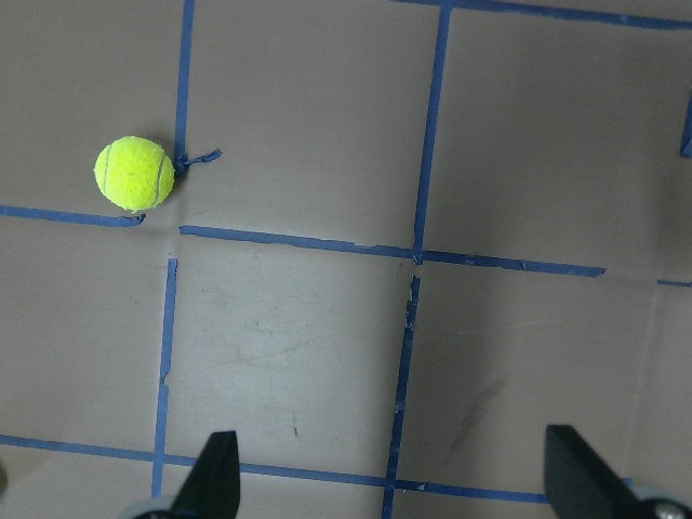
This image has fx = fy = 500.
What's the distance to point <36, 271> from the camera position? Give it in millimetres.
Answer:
~500 millimetres
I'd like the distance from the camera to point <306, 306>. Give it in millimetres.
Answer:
~499 millimetres
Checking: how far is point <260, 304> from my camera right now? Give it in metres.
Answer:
~0.500 metres
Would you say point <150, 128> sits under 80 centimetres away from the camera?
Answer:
Yep
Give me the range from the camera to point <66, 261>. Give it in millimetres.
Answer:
~498 millimetres
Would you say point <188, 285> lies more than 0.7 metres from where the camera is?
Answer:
Nope
